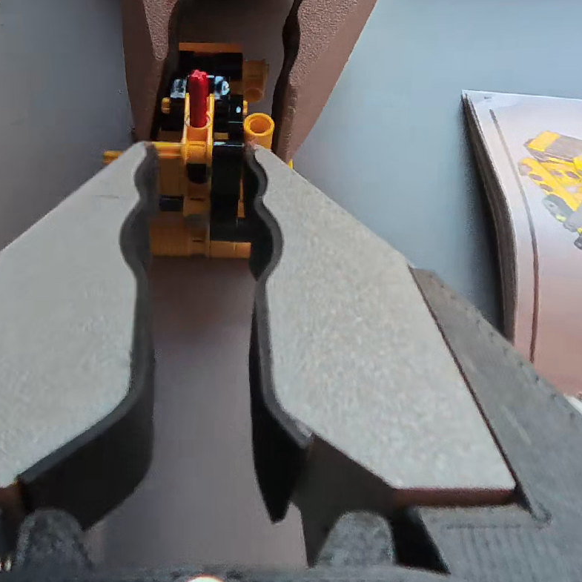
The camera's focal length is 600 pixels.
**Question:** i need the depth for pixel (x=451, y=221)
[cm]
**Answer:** 21.3

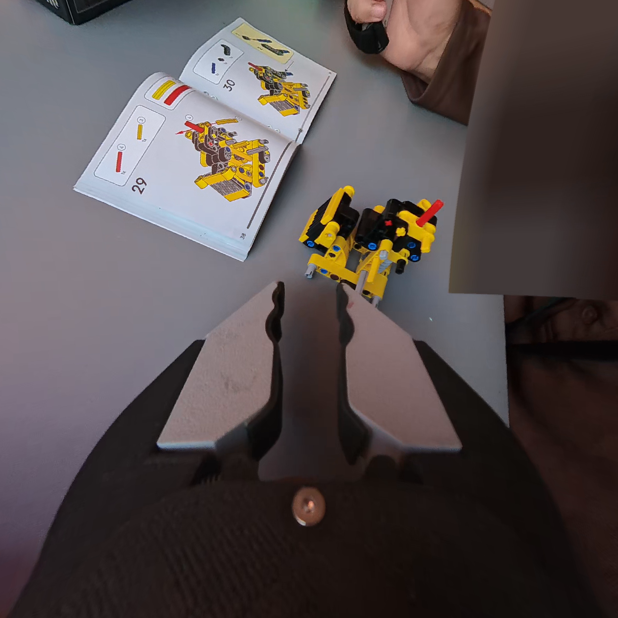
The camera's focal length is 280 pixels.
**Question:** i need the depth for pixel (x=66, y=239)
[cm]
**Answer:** 14.7

